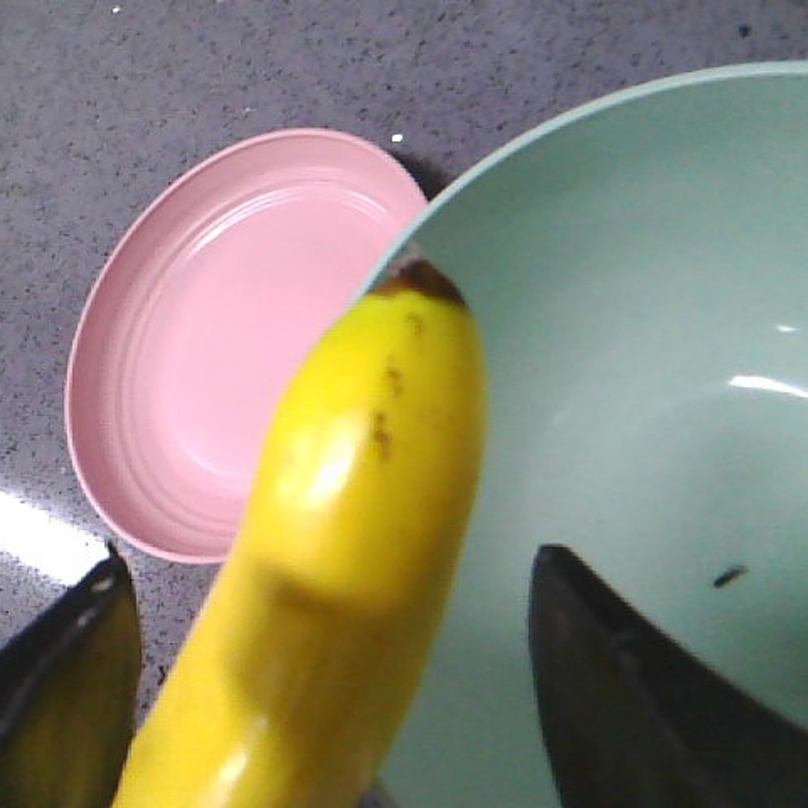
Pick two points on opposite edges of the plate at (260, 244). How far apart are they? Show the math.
Real size ≈ 19.3 cm
Edge pixels: (104, 517), (325, 130)
Size in pixels = sqrt((325 - 104)^2 + (517 - 130)^2) = 446 px
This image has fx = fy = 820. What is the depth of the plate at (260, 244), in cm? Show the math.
Distance = focal length * real size / size in pixels = 820 * 19.3 / 446 = 35.5 cm
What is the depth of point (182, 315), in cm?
40.5
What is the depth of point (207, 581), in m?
0.344
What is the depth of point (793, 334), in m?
0.240
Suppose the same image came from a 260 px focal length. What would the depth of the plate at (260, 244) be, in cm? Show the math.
Distance = focal length * real size / size in pixels = 260 * 19.3 / 446 = 11.3 cm
